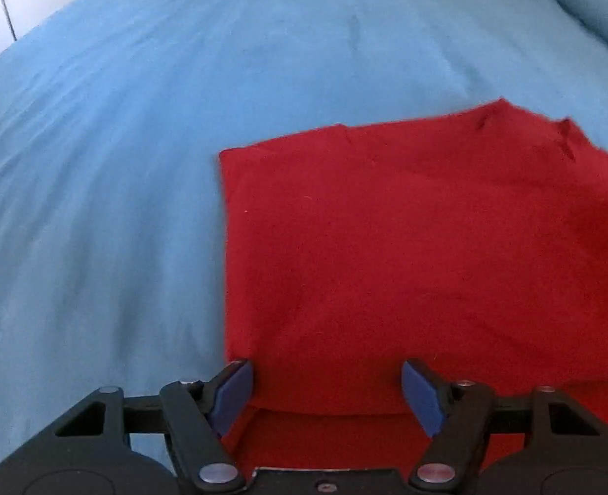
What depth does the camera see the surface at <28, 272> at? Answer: Around 6.9 in.
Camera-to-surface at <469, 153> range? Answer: Maybe 9.0 in.
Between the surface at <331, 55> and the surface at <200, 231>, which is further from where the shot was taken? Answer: the surface at <331, 55>
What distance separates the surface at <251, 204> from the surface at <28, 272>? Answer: Roughly 5.7 in in a straight line.
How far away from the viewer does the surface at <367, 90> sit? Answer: That's 11.1 in.
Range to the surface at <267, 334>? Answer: It's roughly 5.9 in from the lens.
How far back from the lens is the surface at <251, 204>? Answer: It's 7.6 in away.
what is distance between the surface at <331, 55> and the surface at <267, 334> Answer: The distance is about 11.1 in.
